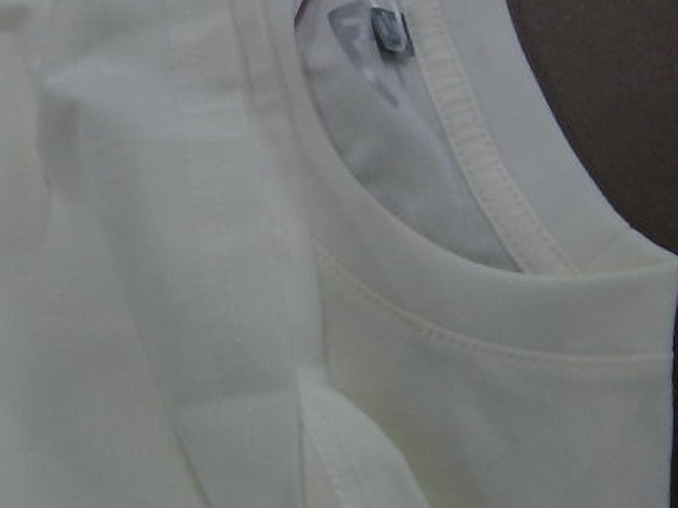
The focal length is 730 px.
### Could you tell me how far apart pixel x=287, y=288 and pixel x=244, y=409 really are (millimetres)?
roughly 35 mm

### Let me know whether pixel x=365, y=205 is farther from the camera than 420 mm. Answer yes or no.
no

### Give the 3D distance separating pixel x=165, y=342 and pixel x=315, y=151. Measure in millimetres.
roughly 69 mm

### How far back from the lens is pixel x=232, y=117 (millimetres)?
roughly 213 mm

### distance from pixel x=232, y=117 to pixel x=365, y=205 (millimetres)?
roughly 49 mm

